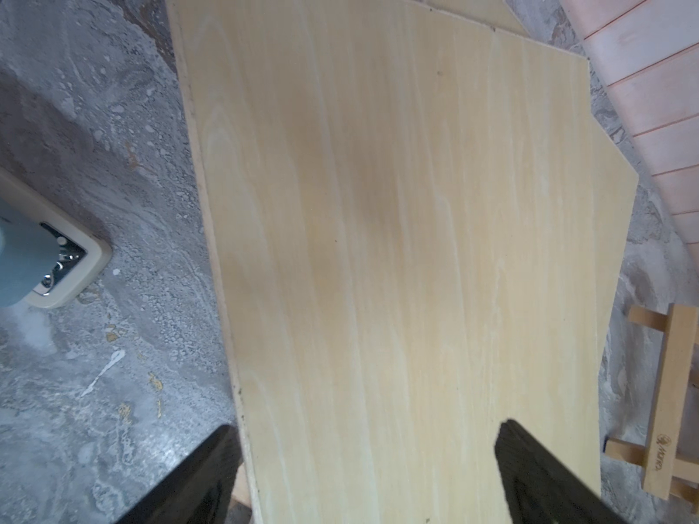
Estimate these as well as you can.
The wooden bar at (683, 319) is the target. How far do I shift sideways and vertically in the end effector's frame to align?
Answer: It's 320 mm to the right and 90 mm down.
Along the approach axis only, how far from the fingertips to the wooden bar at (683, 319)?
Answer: That'd be 182 mm.
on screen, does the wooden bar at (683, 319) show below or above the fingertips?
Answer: In the shot, the wooden bar at (683, 319) is above the fingertips.
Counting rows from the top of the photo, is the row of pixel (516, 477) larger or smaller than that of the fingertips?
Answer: The row number is larger for pixel (516, 477).
